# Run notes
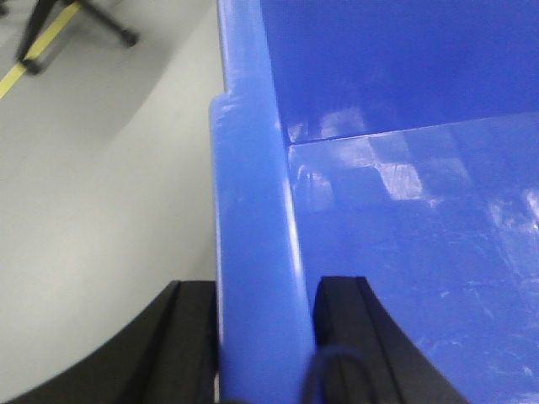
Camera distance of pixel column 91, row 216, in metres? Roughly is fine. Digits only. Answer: 1.19
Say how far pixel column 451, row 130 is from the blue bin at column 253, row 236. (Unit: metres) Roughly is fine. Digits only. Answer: 0.26
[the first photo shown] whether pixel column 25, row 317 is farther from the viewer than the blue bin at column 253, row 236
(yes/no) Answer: Yes.
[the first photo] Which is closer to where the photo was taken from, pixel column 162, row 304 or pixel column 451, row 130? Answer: pixel column 162, row 304
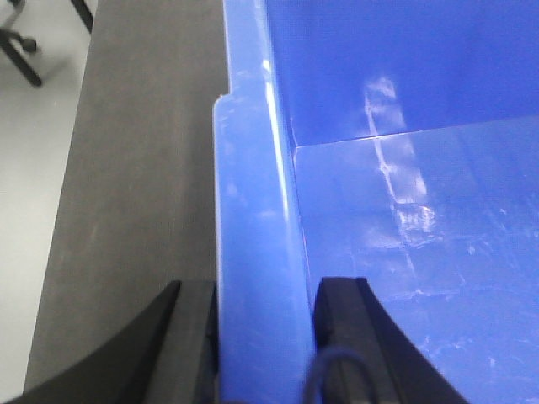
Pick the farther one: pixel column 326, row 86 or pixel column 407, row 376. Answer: pixel column 326, row 86
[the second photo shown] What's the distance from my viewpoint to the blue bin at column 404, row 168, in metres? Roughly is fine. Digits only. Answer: 0.31
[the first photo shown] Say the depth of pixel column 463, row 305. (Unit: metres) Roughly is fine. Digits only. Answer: 0.26
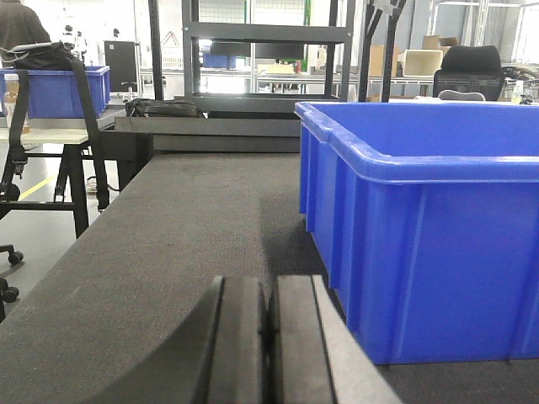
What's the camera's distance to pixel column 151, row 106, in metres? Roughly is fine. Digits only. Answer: 1.37
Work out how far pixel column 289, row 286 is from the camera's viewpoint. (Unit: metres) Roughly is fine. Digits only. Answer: 0.10
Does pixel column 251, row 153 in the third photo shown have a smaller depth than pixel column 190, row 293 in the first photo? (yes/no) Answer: No.
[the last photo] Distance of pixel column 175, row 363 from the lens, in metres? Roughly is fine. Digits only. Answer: 0.07
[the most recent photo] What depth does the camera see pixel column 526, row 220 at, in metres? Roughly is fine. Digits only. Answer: 0.30
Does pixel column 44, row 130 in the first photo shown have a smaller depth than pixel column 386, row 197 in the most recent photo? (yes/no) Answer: No.
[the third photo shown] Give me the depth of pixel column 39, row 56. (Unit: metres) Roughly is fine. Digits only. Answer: 1.39
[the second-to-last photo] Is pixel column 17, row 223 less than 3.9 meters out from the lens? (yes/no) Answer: Yes.
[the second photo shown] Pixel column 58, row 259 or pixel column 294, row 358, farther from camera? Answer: pixel column 58, row 259
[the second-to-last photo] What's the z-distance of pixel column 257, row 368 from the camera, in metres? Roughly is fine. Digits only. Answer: 0.09
